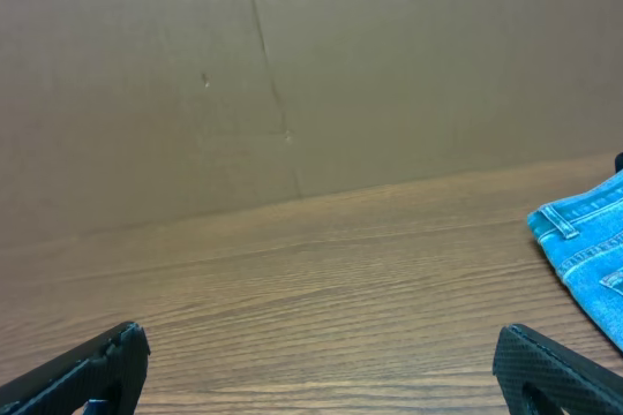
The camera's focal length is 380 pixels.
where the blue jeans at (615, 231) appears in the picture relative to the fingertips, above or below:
above
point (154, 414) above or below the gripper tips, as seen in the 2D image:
below
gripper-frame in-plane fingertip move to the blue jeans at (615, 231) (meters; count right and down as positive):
(+0.268, +0.090)
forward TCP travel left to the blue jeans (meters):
0.229
